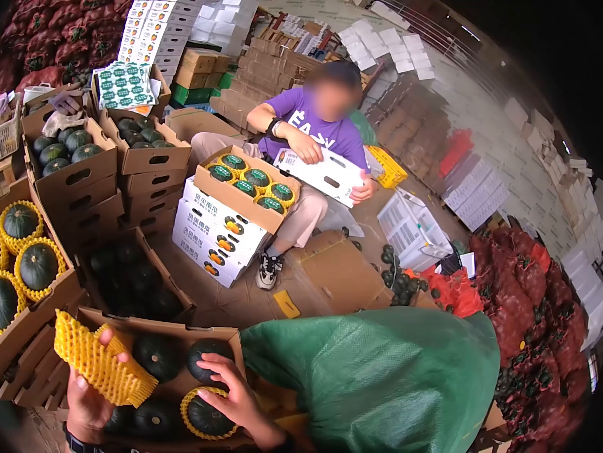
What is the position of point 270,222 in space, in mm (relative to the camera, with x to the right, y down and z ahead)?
(-99, -12, 739)

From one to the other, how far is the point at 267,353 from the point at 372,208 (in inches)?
68.92

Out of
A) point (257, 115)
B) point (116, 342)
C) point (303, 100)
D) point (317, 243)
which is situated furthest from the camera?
point (317, 243)

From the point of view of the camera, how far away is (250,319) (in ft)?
2.87

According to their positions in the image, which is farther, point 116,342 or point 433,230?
point 433,230

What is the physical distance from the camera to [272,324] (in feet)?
1.85

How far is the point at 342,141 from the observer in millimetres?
967

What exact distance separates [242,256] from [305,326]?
1.346 ft

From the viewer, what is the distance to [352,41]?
2878 millimetres

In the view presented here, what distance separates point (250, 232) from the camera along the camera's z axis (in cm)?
77.2

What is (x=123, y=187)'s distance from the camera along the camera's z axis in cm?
54.1

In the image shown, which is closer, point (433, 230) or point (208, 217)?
point (208, 217)

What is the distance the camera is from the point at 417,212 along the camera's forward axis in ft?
6.21

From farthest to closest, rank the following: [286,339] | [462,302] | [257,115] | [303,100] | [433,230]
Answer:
[433,230]
[462,302]
[303,100]
[257,115]
[286,339]

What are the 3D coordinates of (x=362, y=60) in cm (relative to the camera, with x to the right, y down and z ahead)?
(104.3, -268.7, 297.3)

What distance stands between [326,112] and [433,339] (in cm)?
86.2

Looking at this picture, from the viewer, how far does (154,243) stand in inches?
34.62

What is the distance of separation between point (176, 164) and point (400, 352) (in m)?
0.81

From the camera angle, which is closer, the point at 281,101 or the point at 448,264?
the point at 281,101

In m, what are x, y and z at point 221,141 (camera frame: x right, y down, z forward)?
(-0.339, -0.365, 0.909)

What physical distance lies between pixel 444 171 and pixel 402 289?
347.3cm

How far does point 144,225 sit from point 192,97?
1283mm

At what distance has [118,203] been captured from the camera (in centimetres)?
51.6
